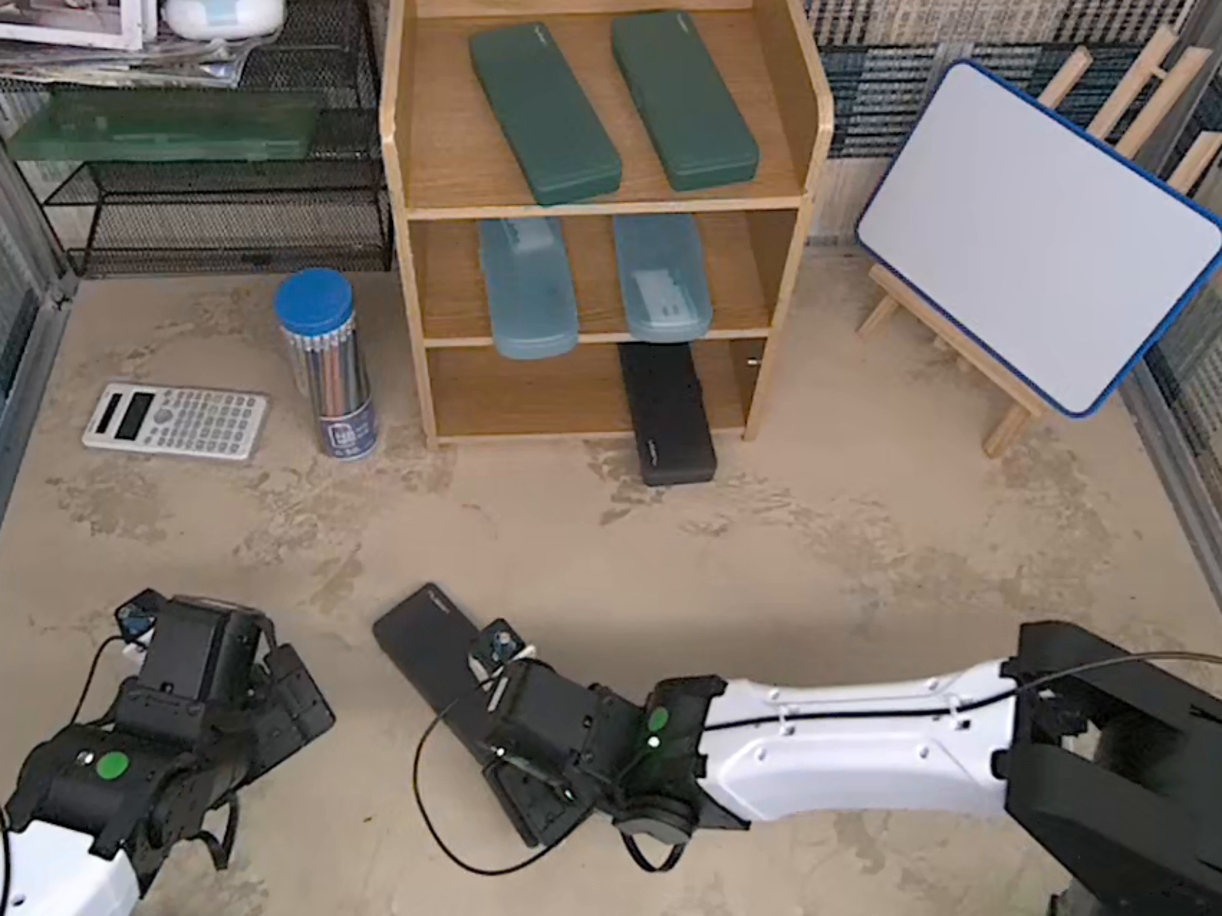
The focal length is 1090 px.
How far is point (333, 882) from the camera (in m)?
0.828
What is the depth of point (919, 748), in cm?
50.6
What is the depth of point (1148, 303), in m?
0.905
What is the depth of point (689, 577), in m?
0.992
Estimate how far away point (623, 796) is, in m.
0.638
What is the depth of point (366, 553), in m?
1.005
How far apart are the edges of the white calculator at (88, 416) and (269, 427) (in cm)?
18.1
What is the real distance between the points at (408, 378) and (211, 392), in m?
0.250
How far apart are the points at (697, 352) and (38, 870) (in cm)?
76.6
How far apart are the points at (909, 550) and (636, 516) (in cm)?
25.1
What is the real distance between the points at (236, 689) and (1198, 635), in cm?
81.4
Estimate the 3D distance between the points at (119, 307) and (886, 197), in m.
0.832
